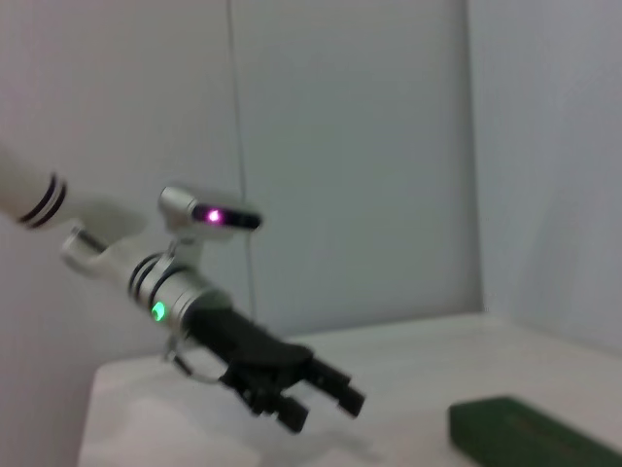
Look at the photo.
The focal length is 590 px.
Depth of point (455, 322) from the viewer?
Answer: Point (455, 322) sits about 872 millimeters away.
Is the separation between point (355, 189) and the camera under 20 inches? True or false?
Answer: False.
